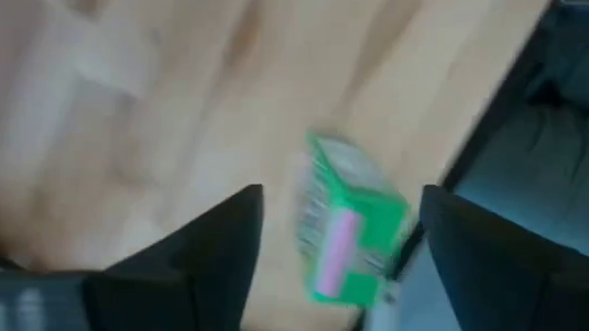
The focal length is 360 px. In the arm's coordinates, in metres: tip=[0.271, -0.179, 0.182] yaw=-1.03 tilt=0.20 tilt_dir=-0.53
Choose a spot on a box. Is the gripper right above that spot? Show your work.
Box: at (348, 235)
Spot straight below the gripper: (286, 106)
Offset right in the picture ≈ 0.021 m
Offset up in the picture ≈ -0.053 m
Picture right, in the arm's axes = (cos(yaw), sin(yaw)) = (cos(-1.03), sin(-1.03)) = (0.515, -0.857)
Picture up, in the arm's axes = (-sin(yaw), cos(yaw)) = (0.857, 0.515)
Move = offset right × picture right + offset up × picture up = 0.021 × (0.515, -0.857) + (-0.053) × (0.857, 0.515) = (-0.035, -0.045) m
Goal = tip + move = (0.271, -0.179) + (-0.035, -0.045) = (0.236, -0.224) m
Length of the move = √((-0.035)² + (-0.045)²) = 0.057 m
Lined up (within 0.02 m)? 0.057 ≥ 0.02, so no
